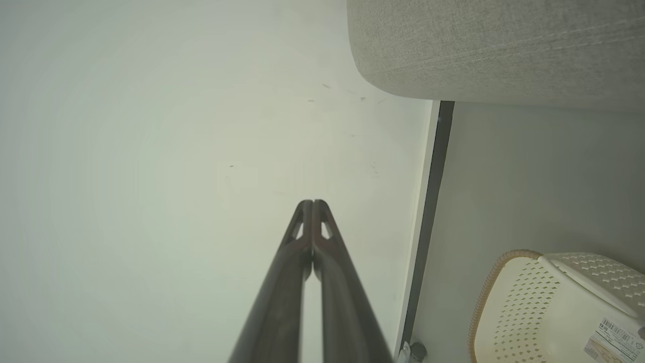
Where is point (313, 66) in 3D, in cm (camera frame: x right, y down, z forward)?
(-2.0, -29.9, 54.7)

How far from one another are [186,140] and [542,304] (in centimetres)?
79.3

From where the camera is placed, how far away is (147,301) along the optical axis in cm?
74.3

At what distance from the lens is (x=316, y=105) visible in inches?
22.91

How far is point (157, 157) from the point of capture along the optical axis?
584 millimetres

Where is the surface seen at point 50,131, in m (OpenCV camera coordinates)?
(-0.610, -0.152, 0.520)

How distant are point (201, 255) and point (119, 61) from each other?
504 millimetres

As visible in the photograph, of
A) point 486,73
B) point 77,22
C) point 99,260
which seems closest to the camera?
point 486,73

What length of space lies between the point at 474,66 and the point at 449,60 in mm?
25

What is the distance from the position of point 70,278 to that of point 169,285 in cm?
26.8

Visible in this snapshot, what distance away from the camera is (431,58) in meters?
0.22

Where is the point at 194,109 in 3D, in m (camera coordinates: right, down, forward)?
(-0.291, -0.206, 0.553)

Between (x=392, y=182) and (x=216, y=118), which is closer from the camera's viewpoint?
(x=216, y=118)

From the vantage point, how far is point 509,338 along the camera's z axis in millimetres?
439

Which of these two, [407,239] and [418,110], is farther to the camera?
[407,239]

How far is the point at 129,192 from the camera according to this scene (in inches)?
23.85

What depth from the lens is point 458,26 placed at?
170 millimetres

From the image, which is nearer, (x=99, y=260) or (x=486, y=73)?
(x=486, y=73)

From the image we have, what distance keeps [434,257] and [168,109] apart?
0.85 meters

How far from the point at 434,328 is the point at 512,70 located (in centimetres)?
87.6

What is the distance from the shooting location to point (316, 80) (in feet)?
1.84

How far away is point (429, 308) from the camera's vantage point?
836 mm

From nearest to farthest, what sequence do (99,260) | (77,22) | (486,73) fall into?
(486,73) < (77,22) < (99,260)
